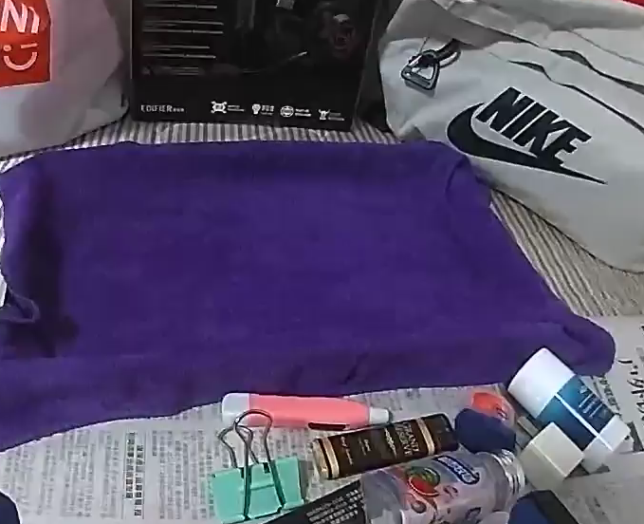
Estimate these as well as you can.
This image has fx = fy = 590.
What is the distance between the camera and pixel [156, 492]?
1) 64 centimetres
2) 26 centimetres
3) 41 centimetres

2) 26 centimetres

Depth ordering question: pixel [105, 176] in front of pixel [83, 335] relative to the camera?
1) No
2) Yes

1) No

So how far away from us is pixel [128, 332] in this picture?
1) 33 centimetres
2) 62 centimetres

1) 33 centimetres

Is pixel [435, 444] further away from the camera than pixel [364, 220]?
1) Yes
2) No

2) No

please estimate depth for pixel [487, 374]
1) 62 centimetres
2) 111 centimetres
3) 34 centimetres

3) 34 centimetres

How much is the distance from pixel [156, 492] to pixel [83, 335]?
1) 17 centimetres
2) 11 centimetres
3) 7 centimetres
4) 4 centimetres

2) 11 centimetres

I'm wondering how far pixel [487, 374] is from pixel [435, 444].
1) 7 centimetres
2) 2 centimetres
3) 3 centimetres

1) 7 centimetres

